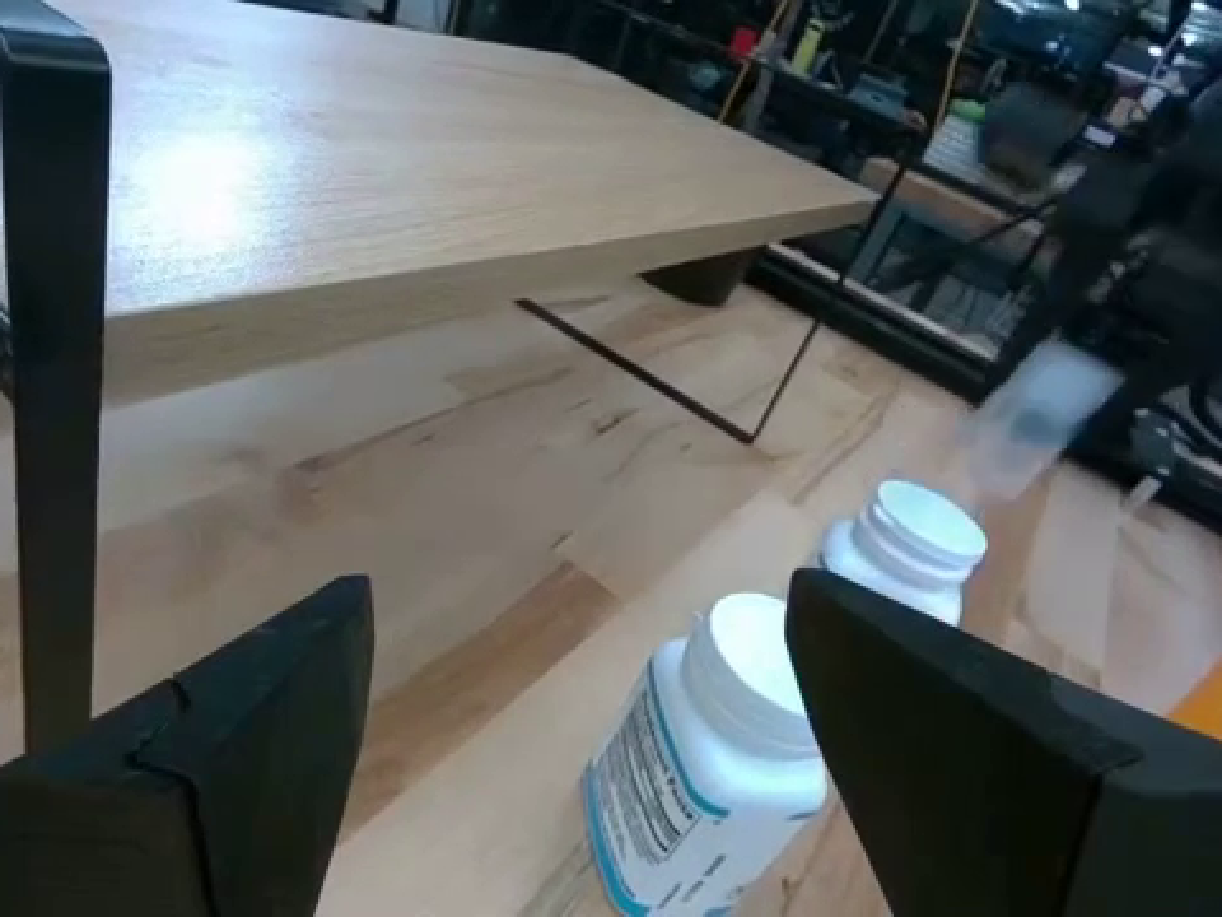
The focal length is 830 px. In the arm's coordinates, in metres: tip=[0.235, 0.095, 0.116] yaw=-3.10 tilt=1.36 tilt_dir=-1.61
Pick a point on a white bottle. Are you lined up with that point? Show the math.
White bottle: at (701, 750)
Spot straight below the gripper: below the picture
Gap right in the picture ≈ 0.061 m
Gap up in the picture ≈ 0.046 m
Picture right, in the arm's axes = (cos(yaw), sin(yaw)) = (cos(-3.10), sin(-3.10)) = (-0.999, -0.042)
Picture up, in the arm's axes = (-sin(yaw), cos(yaw)) = (0.042, -0.999)
Move = gap right × picture right + gap up × picture up = 0.061 × (-0.999, -0.042) + 0.046 × (0.042, -0.999) = (-0.059, -0.049) m
Target = tip + move = (0.235, 0.095) + (-0.059, -0.049) = (0.176, 0.046) m
Length of the move = √((-0.059)² + (-0.049)²) = 0.077 m
Lined up (within 0.02 m)? 0.077 ≥ 0.02, so no
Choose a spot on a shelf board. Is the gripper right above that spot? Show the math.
Shelf board: at (319, 179)
Spot straight below the gripper: below the picture
Gap right in the picture ≈ -0.056 m
Gap up in the picture ≈ 0.092 m
Picture right, in the arm's axes = (cos(yaw), sin(yaw)) = (cos(-3.10), sin(-3.10)) = (-0.999, -0.042)
Picture up, in the arm's axes = (-sin(yaw), cos(yaw)) = (0.042, -0.999)
Move = gap right × picture right + gap up × picture up = -0.056 × (-0.999, -0.042) + 0.092 × (0.042, -0.999) = (0.060, -0.090) m
Target = tip + move = (0.235, 0.095) + (0.060, -0.090) = (0.295, 0.005) m
Length of the move = √(0.060² + (-0.090)²) = 0.108 m
Lined up (within 0.02 m)? 0.108 ≥ 0.02, so no
